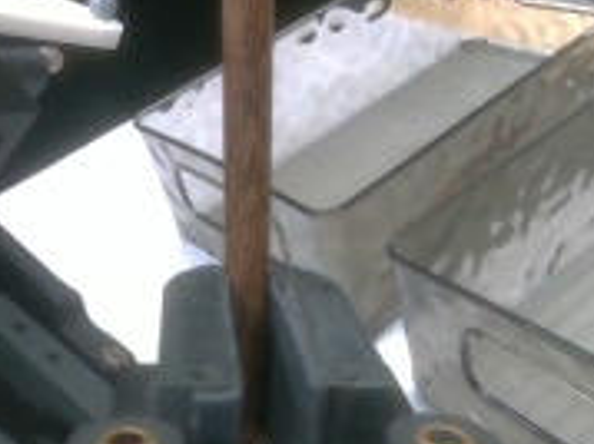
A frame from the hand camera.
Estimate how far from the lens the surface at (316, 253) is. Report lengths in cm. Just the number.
29.5
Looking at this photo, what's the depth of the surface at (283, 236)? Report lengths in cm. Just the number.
31.0
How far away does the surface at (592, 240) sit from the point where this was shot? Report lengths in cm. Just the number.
34.2
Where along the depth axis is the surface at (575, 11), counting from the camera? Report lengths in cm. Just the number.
46.9
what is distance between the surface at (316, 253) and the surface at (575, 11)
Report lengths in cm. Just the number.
27.0
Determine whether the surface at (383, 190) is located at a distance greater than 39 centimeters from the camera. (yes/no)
No.
